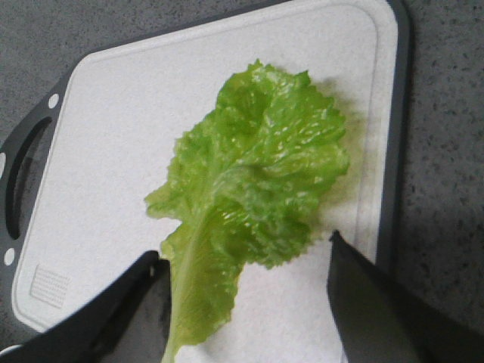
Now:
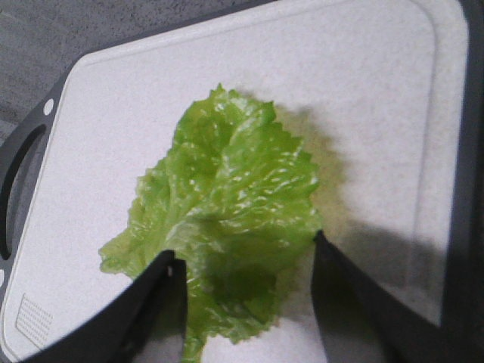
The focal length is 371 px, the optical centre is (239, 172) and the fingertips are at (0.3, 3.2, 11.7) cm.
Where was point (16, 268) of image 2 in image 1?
[27, 245]
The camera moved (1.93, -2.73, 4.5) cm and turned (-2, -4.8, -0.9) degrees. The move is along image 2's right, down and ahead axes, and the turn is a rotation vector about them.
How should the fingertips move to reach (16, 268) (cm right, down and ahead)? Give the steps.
Same point in image 1: (27, 245)
Lens distortion: small
Without the rotation = (27, 245) rotated by (2, 4.8, 0.9) degrees = (67, 226)
Parallax in x = 67 − 16 = 51 px
Pixels from centre = 67 − 239 = -172 px
Depth = (focal length × move right − pixels from centre × move ahead) / parallax = (371 × 1.93 − (-172) × 4.5) / 51 = (716.03 − (-774)) / 51 = 1490.03 / 51 = 29.2 cm
Right of the camera ≈ -17.4 cm
Down from the camera ≈ 7.5 cm
From the fingertips = (right, down, depth) − fingertips = (-17.4, 7.5, 29.2) − (0.3, 3.2, 11.7) = (-17.7, 4.3, 17.5) cm
Is that point where the fingertips would close? no
